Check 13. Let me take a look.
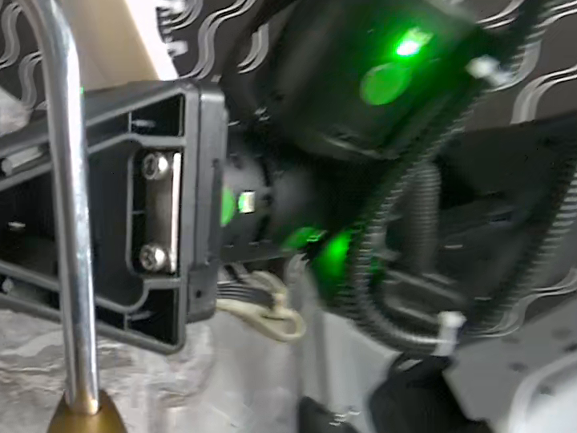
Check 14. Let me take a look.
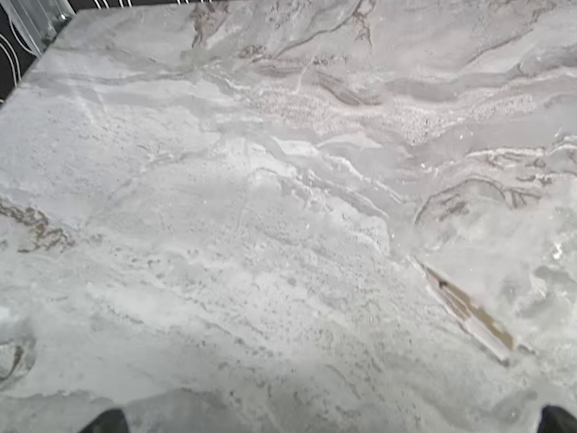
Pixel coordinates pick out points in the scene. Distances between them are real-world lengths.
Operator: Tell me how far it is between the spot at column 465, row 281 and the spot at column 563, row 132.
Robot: 11.8 cm
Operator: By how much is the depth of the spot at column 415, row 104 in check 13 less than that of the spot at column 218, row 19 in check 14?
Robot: 14.1 cm
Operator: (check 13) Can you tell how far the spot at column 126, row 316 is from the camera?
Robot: 13.2 cm
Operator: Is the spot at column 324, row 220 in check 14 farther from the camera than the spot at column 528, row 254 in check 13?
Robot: nope
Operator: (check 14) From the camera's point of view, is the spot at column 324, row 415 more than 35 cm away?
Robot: nope
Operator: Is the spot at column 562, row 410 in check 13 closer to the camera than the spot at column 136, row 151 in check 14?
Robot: nope
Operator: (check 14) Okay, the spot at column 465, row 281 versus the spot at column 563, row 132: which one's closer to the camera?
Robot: the spot at column 465, row 281
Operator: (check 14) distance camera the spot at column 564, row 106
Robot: 23.6 cm
